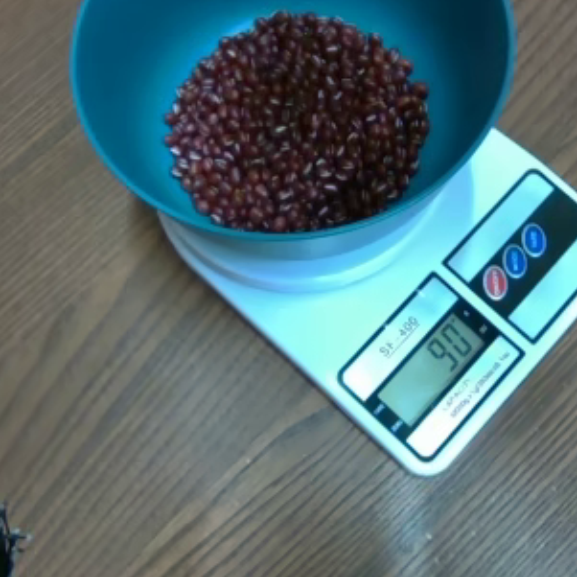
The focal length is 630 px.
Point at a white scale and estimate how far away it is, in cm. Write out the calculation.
Position in the image: (418, 319)
Edge pixels: (288, 356), (498, 133)
Size in pixels = sqrt((498 - 288)^2 + (356 - 133)^2) = 306 px
True size ≈ 15.0 cm
Distance from the camera = focal length * true size / size in pixels = 630 * 15.0 / 306 = 30.9 cm
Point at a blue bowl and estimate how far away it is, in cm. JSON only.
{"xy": [154, 20], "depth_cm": 27.6}
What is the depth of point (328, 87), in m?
0.283
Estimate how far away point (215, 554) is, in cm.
27.6
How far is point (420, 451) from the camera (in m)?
0.269
